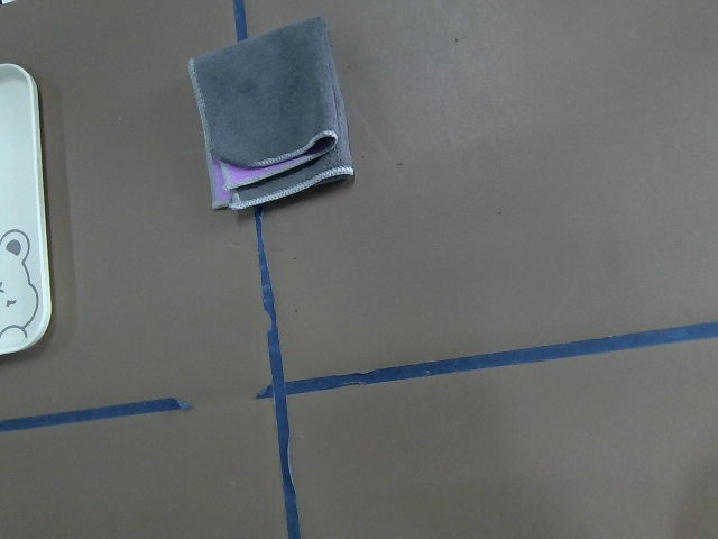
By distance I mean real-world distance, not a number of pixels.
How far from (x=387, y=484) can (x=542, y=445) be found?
0.363 ft

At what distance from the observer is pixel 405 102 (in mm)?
403

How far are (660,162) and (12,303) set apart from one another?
53.3 cm

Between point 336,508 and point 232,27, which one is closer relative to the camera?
point 336,508

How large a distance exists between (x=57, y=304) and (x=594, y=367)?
1.418 ft

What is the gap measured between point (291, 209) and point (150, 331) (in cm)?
15.4

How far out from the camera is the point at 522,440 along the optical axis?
0.354m

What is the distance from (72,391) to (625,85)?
494 mm

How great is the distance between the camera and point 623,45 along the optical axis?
373 mm

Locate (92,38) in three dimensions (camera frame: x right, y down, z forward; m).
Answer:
(-0.247, -0.211, 0.477)

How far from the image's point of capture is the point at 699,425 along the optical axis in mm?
332

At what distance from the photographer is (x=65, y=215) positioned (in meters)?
0.458

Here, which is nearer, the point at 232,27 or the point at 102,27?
the point at 232,27

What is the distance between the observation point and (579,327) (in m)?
0.355

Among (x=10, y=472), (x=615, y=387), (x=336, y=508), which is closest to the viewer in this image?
(x=615, y=387)

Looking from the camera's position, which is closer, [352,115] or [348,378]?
[348,378]

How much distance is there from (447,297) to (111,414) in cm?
28.8

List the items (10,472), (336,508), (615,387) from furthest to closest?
(10,472) → (336,508) → (615,387)

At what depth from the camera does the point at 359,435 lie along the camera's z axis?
378mm

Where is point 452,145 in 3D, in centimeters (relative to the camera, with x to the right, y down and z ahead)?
(7.0, -9.2, 39.1)

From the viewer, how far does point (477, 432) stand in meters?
0.361

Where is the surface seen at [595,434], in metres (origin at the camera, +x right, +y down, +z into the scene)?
(0.156, 0.110, 0.345)

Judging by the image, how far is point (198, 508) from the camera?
0.397 meters
